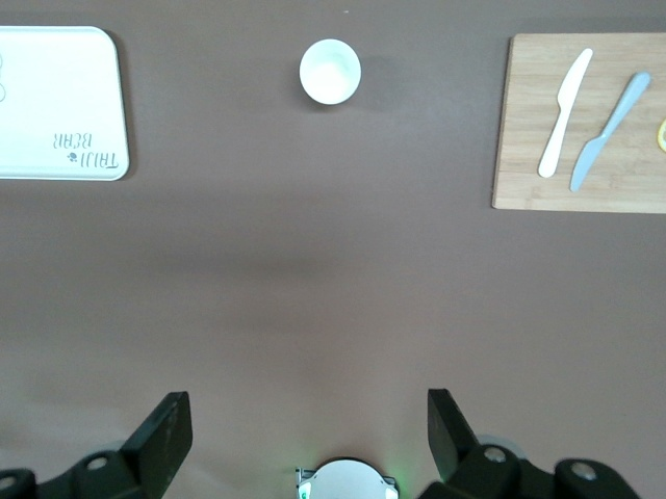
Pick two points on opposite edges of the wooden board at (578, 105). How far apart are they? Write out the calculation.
True span ≈ 24.2 cm
Edges: (578, 33), (578, 211)
Span in the image = 211 - 33 = 178 px
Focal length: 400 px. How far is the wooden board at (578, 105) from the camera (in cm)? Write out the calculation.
Distance from the camera = focal length × true span / span in the image = 400 × 24.2 / 178 = 54.4 cm
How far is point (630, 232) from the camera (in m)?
0.604
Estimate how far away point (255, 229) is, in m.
0.644
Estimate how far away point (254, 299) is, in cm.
67.5
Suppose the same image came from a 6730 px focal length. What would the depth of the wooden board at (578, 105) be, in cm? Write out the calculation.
Distance from the camera = focal length × true span / span in the image = 6730 × 24.2 / 178 = 915.0 cm
